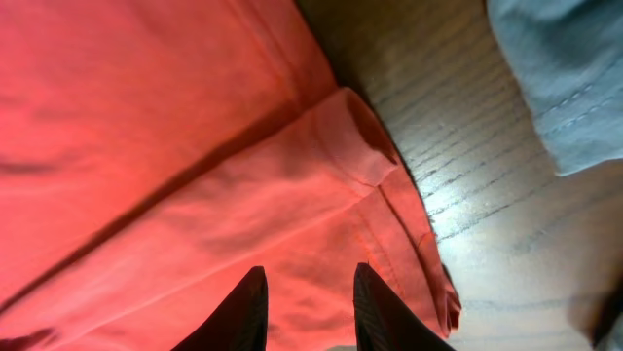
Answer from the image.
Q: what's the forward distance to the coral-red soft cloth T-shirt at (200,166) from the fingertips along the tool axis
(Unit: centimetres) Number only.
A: 6.1
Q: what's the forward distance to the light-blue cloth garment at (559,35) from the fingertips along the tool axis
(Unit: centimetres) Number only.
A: 2.1
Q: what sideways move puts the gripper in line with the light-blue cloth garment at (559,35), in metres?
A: right 0.068
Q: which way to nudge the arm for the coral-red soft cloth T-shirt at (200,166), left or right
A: left
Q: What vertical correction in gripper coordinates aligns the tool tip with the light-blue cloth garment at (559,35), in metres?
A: up 0.070
